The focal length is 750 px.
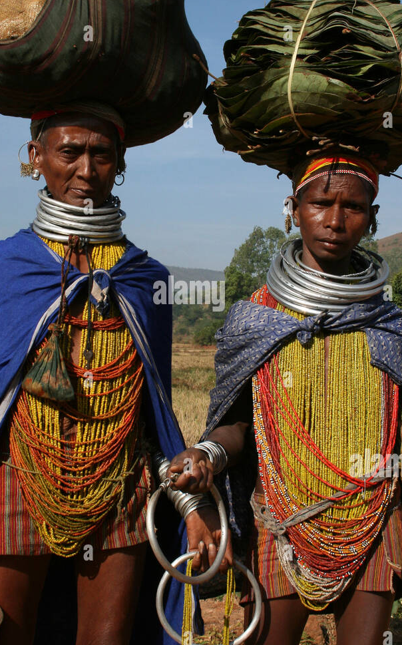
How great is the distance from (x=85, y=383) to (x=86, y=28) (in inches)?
50.2

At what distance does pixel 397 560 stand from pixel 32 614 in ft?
4.44

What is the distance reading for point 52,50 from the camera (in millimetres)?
2661

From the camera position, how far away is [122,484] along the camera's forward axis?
2798mm

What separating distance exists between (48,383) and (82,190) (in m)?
0.76

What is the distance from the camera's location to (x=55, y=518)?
8.83ft

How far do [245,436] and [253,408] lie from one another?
0.13 metres

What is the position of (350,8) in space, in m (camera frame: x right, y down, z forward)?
(0.55, -1.16, 2.79)

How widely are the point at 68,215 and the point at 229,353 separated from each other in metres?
0.81

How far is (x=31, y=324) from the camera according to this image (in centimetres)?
273

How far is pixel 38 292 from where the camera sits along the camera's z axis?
2778 mm

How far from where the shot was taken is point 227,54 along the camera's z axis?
9.72 ft

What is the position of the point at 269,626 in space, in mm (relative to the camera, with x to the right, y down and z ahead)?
(251, 1110, 2751)

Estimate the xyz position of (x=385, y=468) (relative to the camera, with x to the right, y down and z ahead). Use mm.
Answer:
(674, 537, 2771)

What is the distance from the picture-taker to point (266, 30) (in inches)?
108

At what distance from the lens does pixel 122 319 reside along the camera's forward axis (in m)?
2.90

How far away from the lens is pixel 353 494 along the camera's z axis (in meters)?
2.77

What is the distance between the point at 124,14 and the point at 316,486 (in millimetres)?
1863
